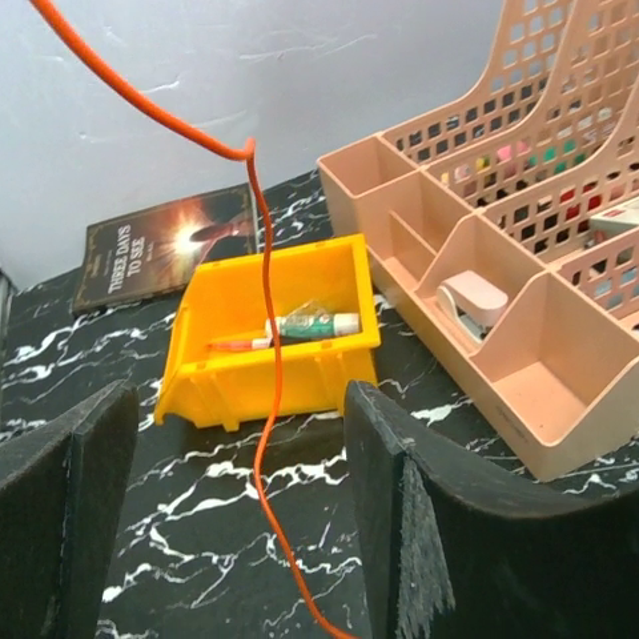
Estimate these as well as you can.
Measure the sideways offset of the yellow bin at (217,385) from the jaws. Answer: left 2.5 cm
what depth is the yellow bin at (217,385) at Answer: 40.5 cm
